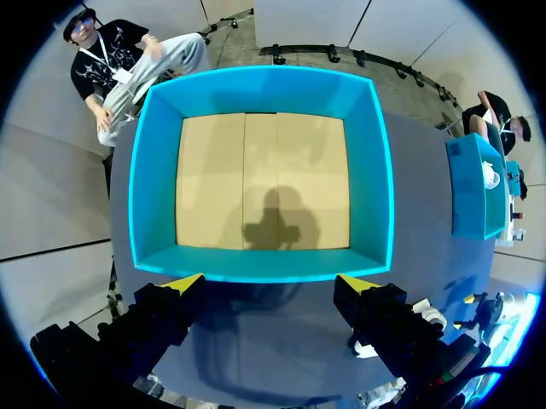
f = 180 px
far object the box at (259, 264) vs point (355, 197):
Point (355, 197)
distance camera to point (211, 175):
34 cm
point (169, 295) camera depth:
7 cm
